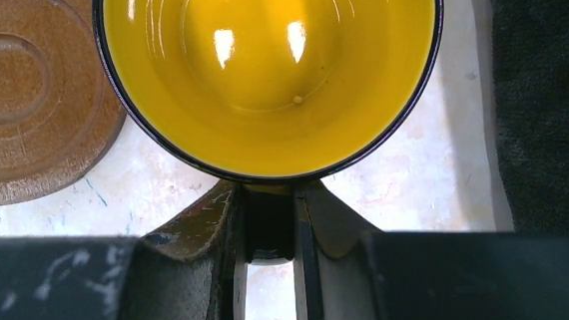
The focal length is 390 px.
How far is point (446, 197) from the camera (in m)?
0.21
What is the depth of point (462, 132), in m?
0.21
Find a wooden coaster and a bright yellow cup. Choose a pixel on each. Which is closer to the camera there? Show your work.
Wooden coaster: at (45, 114), depth ≈ 17.4 cm
Bright yellow cup: at (269, 1), depth ≈ 13.4 cm
Depths: 13.4 < 17.4
Closer to the camera: bright yellow cup
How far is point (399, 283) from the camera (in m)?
0.03
